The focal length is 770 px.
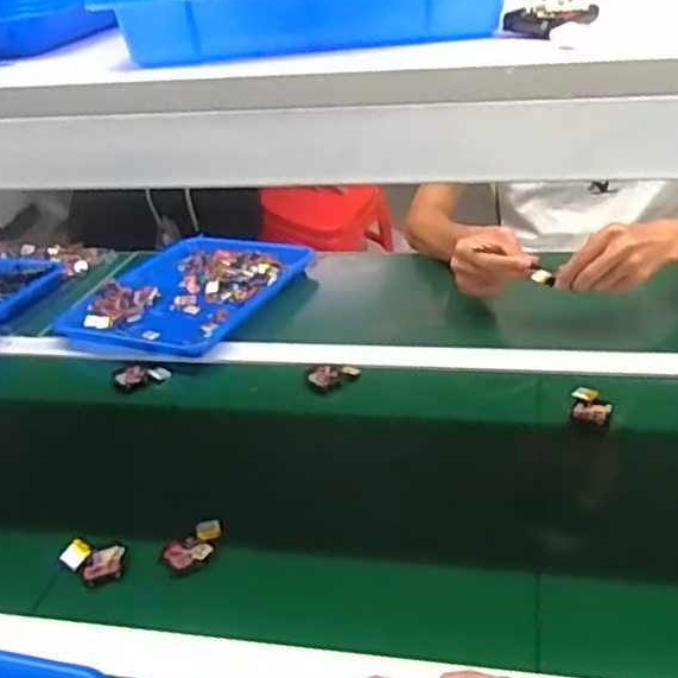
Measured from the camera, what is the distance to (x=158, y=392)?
36.26 inches

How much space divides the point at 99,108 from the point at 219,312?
620mm

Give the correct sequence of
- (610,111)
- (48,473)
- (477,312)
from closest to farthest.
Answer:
(610,111)
(477,312)
(48,473)

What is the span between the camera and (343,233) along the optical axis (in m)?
1.834

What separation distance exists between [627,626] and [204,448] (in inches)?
30.43

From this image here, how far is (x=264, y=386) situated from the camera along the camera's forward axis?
2.941ft

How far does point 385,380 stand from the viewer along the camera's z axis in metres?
0.881

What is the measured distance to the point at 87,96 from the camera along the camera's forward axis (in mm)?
399

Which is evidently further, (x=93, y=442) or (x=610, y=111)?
(x=93, y=442)

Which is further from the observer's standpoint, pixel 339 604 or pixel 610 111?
pixel 339 604

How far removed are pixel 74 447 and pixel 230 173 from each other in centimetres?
83.7

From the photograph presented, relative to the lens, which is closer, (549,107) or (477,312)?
(549,107)

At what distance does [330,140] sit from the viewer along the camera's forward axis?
371mm

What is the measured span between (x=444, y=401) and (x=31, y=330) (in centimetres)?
59.5

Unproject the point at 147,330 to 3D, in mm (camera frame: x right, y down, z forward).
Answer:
(-242, -11, 993)

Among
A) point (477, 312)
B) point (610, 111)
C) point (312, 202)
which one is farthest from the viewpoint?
point (312, 202)

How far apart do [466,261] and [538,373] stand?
15.8cm

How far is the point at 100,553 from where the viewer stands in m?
0.670

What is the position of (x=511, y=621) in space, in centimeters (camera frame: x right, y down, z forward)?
(13.0, 21.4, 57.7)

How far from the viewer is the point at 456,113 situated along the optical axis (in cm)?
35.2

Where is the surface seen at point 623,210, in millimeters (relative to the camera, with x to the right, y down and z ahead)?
(411, -185, 1096)

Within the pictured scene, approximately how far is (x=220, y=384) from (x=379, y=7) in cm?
59.9

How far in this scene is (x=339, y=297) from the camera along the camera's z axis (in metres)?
1.118
